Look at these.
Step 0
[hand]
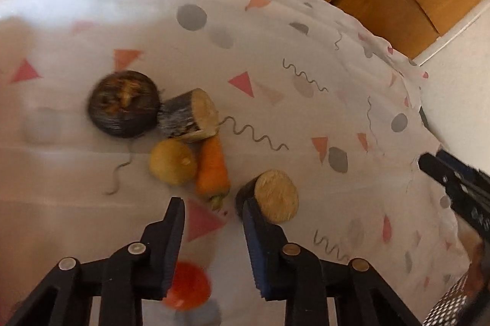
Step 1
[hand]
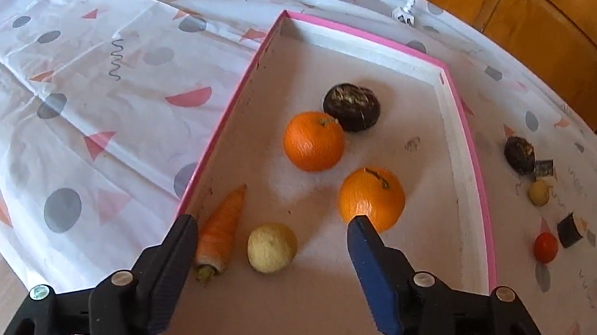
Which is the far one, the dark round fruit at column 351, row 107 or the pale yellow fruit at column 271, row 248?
The dark round fruit

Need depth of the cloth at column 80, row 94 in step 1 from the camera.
21.8 centimetres

